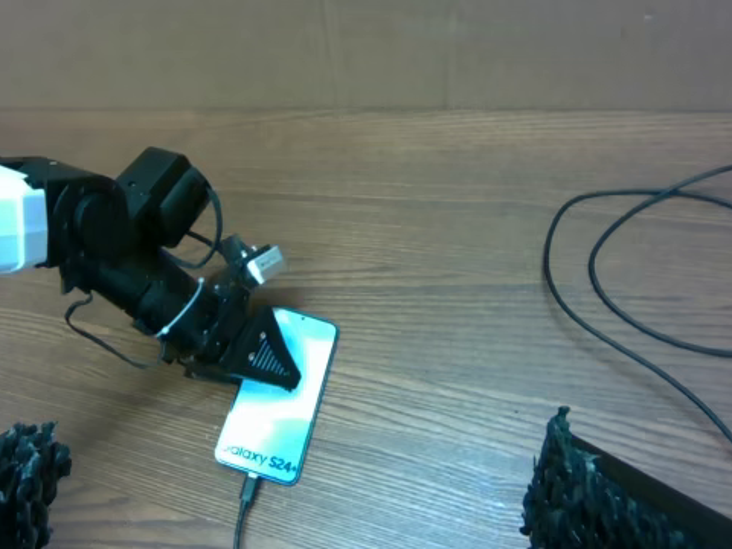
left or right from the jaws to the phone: left
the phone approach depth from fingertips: 280 millimeters
